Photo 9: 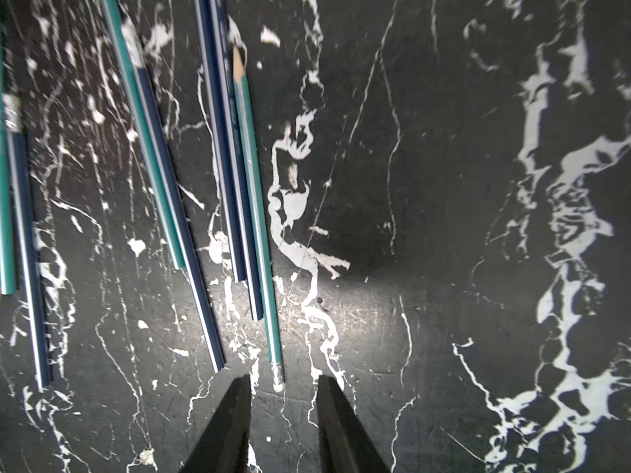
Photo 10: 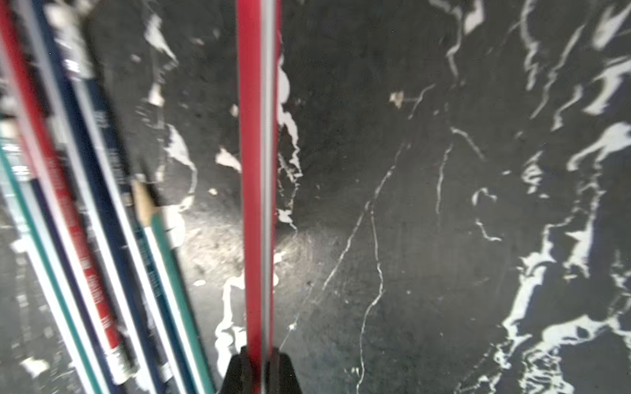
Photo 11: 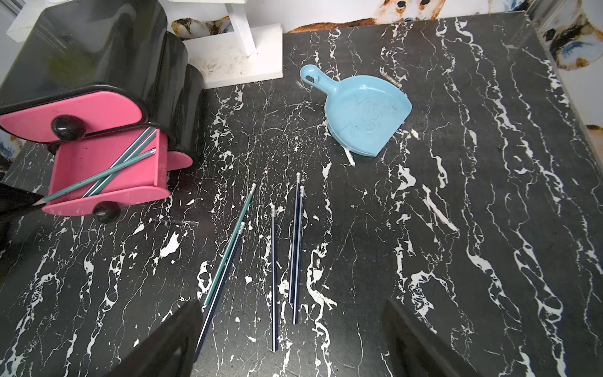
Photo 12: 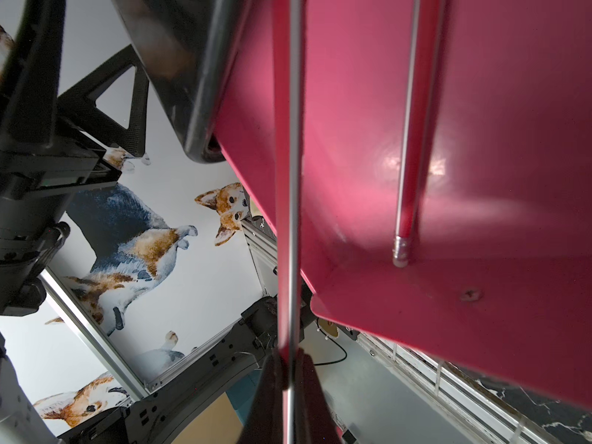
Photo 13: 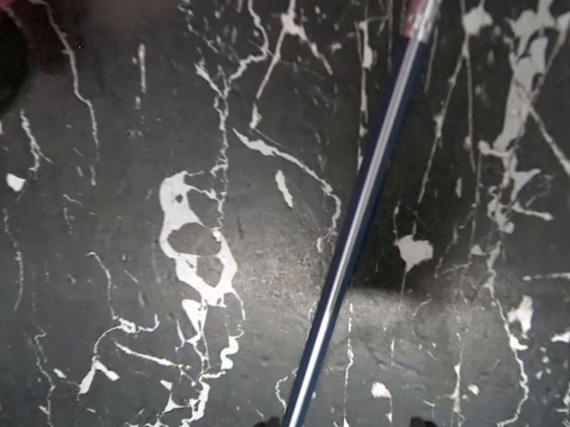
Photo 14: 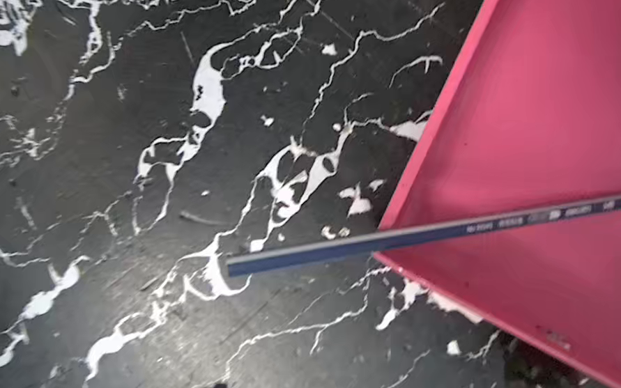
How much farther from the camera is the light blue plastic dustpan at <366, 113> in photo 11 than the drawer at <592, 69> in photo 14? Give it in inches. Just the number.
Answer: 7
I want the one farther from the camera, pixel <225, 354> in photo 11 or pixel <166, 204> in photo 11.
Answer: pixel <166, 204> in photo 11
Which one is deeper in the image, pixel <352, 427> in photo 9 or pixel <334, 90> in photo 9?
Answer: pixel <334, 90> in photo 9
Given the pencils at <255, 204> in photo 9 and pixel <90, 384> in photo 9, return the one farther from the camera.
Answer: pixel <90, 384> in photo 9
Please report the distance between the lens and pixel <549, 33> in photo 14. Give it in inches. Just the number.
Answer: 8
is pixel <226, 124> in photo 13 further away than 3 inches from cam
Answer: yes
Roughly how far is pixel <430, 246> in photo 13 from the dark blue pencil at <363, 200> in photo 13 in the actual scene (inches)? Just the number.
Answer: 1
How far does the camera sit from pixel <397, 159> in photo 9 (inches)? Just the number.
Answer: 5
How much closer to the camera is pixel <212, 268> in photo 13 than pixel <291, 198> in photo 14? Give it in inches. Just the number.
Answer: 3
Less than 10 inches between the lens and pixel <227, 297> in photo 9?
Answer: yes
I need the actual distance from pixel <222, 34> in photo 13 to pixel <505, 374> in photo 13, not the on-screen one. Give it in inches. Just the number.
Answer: 5
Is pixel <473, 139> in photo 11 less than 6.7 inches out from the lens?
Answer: no
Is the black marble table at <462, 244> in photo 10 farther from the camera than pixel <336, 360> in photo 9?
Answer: no
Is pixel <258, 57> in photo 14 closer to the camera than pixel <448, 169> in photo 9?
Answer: no
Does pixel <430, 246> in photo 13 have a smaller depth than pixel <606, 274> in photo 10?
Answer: yes
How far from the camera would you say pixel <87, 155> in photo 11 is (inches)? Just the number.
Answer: 13
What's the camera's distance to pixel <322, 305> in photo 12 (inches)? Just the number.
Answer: 5
